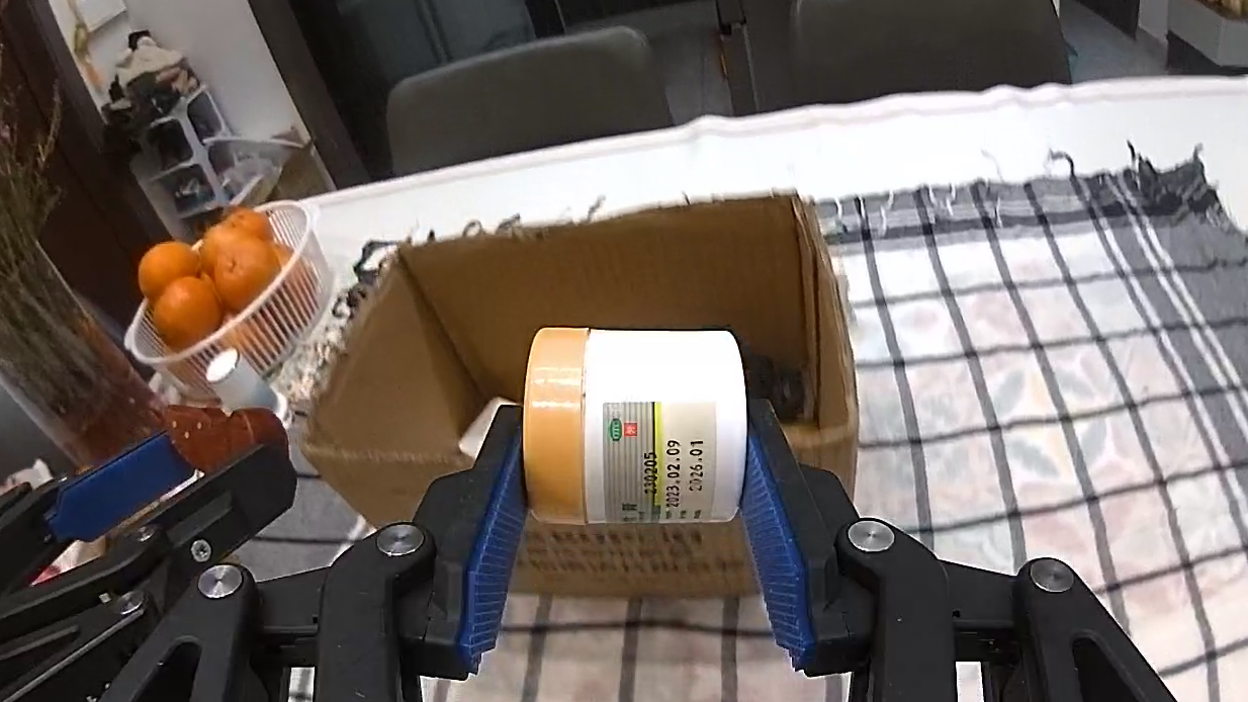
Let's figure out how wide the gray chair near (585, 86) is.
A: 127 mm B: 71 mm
A
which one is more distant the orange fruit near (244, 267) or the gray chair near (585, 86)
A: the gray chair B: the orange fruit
A
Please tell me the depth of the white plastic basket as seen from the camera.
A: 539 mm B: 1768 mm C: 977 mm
A
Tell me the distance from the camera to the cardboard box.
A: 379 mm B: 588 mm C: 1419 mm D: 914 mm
A
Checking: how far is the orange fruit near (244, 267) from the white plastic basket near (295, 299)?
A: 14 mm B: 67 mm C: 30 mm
B
